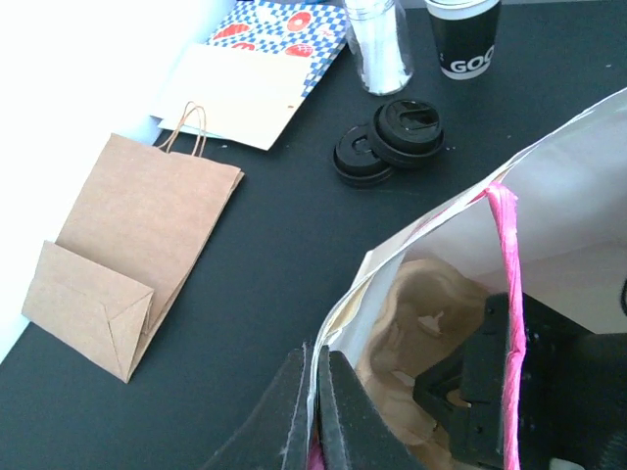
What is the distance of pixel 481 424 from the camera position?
0.141 meters

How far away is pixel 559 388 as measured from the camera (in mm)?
143

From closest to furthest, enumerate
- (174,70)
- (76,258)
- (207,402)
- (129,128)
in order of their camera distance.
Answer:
(207,402)
(76,258)
(129,128)
(174,70)

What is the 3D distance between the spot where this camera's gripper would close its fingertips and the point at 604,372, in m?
0.108

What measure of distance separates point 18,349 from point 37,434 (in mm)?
142

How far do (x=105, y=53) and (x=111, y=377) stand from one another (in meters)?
0.472

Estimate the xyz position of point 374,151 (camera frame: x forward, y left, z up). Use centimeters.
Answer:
(44.3, -6.9, 9.9)

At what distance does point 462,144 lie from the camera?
45.0 centimetres

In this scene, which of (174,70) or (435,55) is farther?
(174,70)

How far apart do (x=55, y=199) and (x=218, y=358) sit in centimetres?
37.2

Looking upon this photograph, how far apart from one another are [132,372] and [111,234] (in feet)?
0.676

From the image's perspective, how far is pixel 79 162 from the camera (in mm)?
590

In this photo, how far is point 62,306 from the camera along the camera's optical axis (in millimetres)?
523

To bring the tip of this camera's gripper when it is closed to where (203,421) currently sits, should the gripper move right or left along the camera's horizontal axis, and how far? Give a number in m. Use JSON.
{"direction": "left", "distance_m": 0.118}

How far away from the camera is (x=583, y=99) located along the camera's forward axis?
0.423m

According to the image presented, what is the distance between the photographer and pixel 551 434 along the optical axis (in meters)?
0.138

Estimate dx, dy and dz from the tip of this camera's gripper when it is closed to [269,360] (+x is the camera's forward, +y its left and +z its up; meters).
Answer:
(0.310, 0.048, -0.097)

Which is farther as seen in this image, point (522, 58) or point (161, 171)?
point (161, 171)

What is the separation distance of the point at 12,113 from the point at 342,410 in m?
0.625

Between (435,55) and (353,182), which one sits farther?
(435,55)

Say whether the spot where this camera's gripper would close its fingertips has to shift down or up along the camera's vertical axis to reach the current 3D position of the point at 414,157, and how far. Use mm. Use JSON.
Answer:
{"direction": "up", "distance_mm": 121}

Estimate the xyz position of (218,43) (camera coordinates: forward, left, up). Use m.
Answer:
(0.676, 0.170, 0.343)

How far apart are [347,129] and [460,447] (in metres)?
0.434

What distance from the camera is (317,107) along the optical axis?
1.833ft

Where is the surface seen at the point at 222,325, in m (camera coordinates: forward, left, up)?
(0.446, 0.107, -0.103)

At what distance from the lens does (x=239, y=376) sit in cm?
40.9

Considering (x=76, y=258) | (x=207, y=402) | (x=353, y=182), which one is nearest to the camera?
(x=207, y=402)
